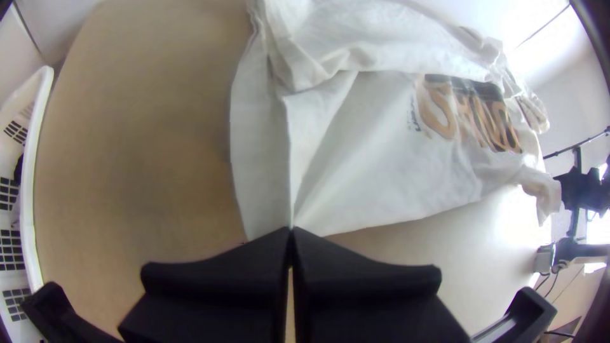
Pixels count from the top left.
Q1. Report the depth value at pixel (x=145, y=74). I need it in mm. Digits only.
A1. 166

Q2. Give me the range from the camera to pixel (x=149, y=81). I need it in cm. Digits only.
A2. 16.5

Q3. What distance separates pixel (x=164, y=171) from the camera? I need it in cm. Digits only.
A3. 15.4

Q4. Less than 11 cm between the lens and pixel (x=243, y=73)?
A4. No

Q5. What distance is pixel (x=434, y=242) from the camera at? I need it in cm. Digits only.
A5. 18.8

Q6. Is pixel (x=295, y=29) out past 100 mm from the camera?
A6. Yes

